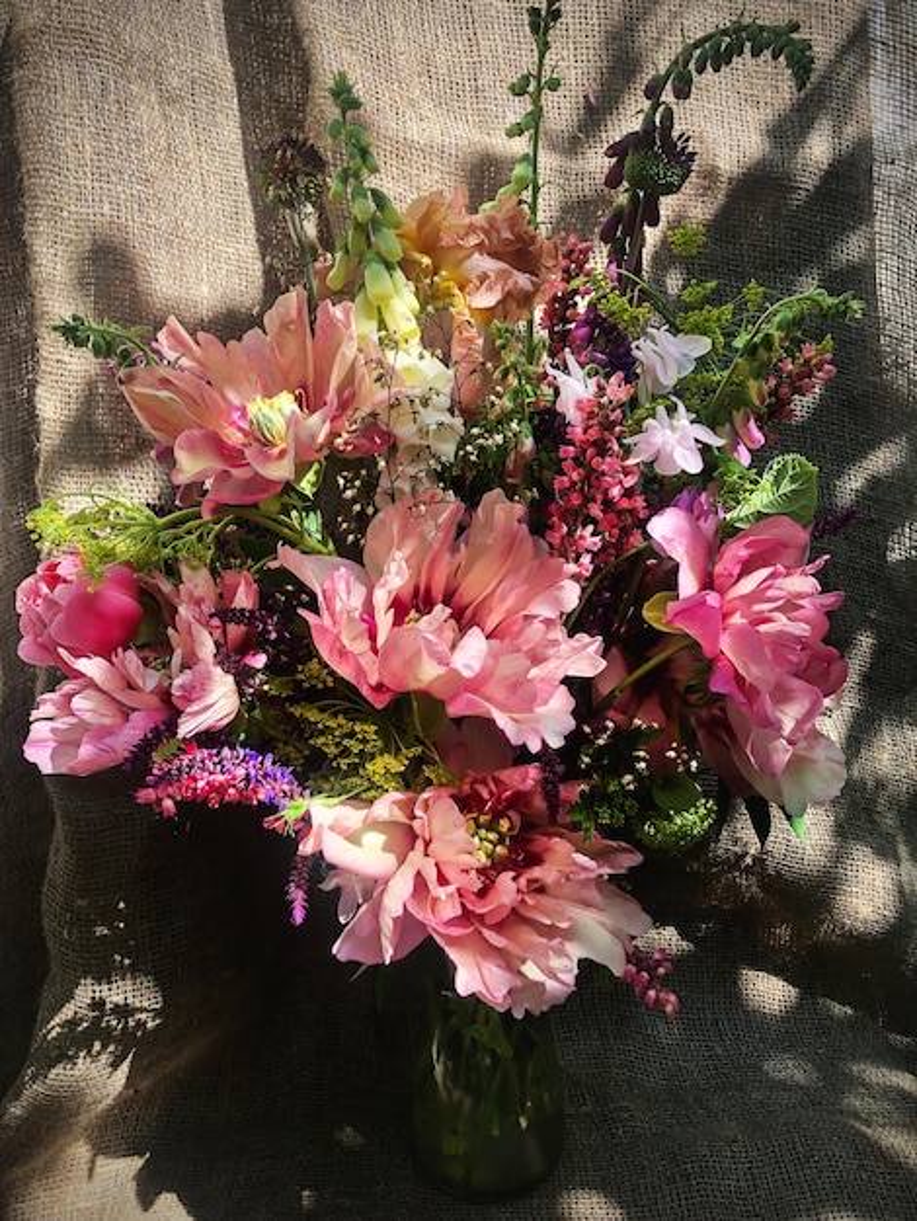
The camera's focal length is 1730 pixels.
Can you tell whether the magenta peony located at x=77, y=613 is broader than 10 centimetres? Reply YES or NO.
NO

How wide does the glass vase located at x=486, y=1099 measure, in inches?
approx. 3.6 inches

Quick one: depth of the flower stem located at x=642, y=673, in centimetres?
approx. 93.9 centimetres

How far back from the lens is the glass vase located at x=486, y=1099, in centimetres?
approx. 105.3 centimetres

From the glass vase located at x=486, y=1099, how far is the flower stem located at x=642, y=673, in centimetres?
approx. 29.8 centimetres

